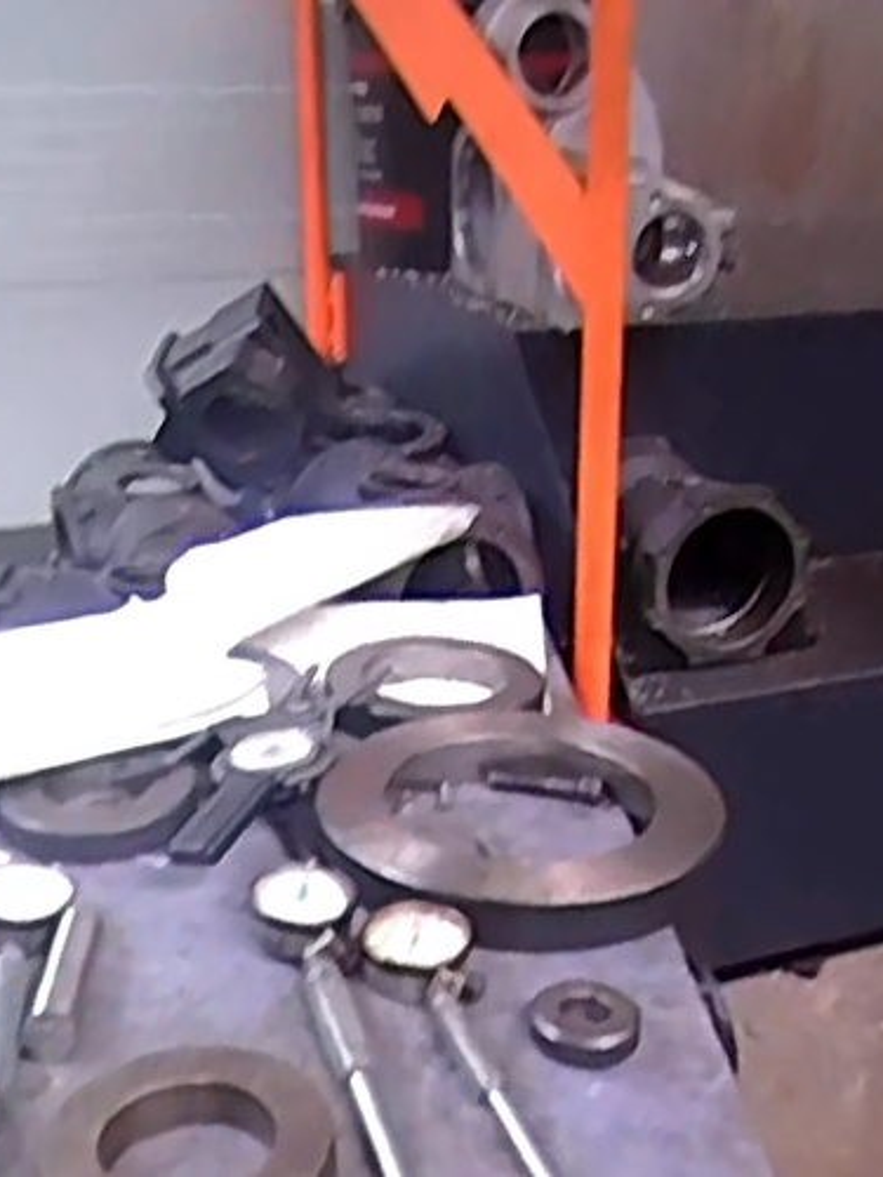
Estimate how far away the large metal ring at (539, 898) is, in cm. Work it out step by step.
Opposite edges: (317, 822), (727, 822)
Actual span ≈ 24.2 cm
Apparent span = 727 − 317 = 410 px
Focal length ≈ 1500 px
Depth = focal length × actual span / apparent span = 1500 × 24.2 / 410 = 88.5 cm
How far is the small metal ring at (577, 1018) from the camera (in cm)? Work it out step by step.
Opposite edges: (526, 1017), (641, 1017)
Actual span ≈ 5.5 cm
Apparent span = 641 − 526 = 115 px
Depth = focal length × actual span / apparent span = 1500 × 5.5 / 115 = 71.7 cm
